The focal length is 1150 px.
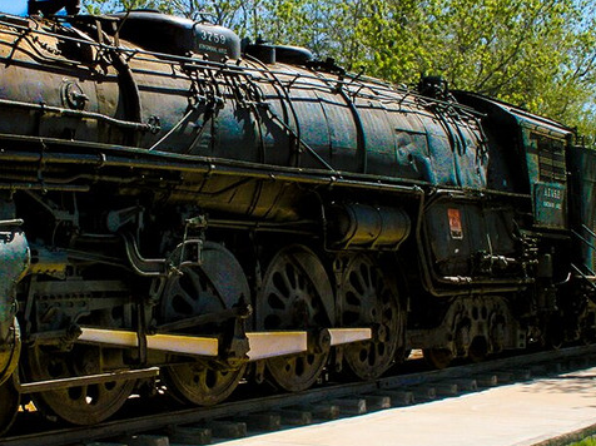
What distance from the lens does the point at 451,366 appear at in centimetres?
1726

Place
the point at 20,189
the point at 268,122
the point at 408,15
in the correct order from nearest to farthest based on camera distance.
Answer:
the point at 20,189 < the point at 268,122 < the point at 408,15

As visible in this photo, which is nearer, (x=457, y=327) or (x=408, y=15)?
(x=457, y=327)

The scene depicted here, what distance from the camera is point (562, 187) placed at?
748 inches

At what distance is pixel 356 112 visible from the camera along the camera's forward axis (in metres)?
14.0

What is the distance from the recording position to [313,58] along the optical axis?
604 inches

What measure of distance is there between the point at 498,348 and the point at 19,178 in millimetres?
10574

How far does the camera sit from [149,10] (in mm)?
11934

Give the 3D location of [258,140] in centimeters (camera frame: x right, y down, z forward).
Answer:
(-42, -86, 1206)

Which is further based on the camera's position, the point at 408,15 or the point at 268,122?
the point at 408,15

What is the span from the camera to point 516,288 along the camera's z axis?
57.5 ft

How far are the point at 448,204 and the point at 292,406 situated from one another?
4.01 m

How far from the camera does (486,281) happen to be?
16.4 metres

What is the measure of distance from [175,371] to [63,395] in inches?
65.6

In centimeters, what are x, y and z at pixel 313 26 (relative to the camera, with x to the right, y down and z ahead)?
(41, -525, 3090)

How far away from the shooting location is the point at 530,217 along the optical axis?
17.7 metres

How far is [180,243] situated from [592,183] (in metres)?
11.0

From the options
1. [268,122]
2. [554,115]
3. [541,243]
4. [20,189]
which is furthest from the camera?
[554,115]

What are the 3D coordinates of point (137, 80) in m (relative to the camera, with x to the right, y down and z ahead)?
(-1.49, -1.32, 10.56)

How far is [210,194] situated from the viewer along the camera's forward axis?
37.6 ft

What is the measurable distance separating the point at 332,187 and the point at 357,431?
2.97 meters

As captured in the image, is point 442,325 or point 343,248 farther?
point 442,325

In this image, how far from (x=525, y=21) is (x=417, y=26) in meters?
3.45
